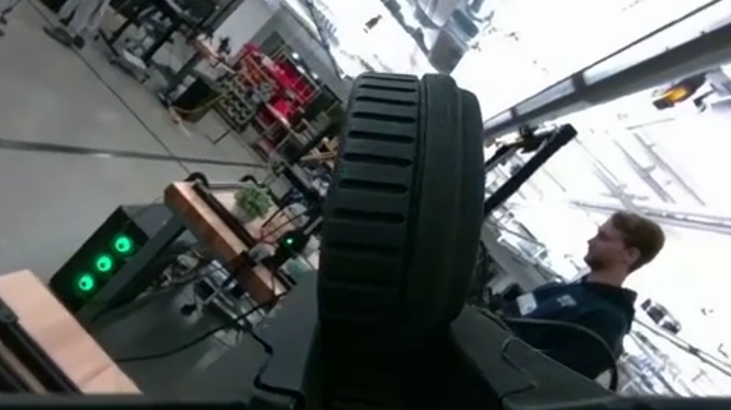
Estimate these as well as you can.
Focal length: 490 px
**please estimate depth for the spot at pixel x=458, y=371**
80 millimeters.

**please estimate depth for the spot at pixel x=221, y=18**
5170 millimeters.

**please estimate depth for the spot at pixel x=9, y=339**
573 millimeters.

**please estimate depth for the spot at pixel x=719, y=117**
3217 millimeters.

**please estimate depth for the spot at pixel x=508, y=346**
84 millimeters.

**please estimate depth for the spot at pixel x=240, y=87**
5336 millimeters.

